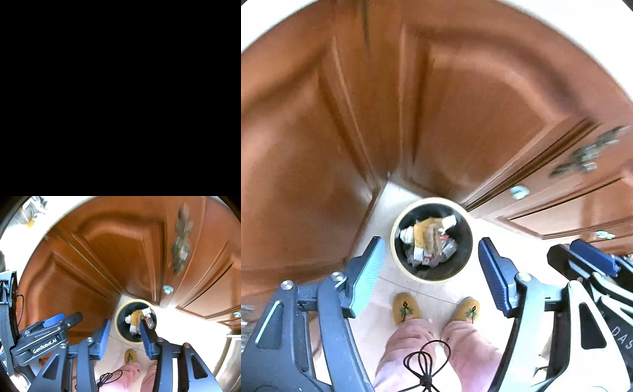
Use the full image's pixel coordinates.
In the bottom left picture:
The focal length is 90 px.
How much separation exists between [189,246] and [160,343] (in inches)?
8.13

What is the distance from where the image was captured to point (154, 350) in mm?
64

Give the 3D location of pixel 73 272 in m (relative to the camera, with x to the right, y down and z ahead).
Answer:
(-0.189, -0.104, 0.332)

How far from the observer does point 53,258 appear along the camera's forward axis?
23.1cm

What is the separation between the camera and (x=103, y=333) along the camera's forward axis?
0.293 feet

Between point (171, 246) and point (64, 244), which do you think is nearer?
point (171, 246)

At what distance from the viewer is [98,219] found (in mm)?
166

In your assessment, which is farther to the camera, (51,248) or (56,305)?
(56,305)

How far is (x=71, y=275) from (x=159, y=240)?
322mm

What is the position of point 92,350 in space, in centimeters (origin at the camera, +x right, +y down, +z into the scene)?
(-2.4, 4.2, 6.8)

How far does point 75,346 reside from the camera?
0.068m

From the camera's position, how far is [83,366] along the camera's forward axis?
47 millimetres

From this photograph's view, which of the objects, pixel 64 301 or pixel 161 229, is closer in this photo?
pixel 161 229

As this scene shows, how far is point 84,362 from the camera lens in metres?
0.051

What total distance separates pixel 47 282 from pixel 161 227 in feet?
1.140

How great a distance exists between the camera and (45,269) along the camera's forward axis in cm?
21.9

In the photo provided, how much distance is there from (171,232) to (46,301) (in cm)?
40.0

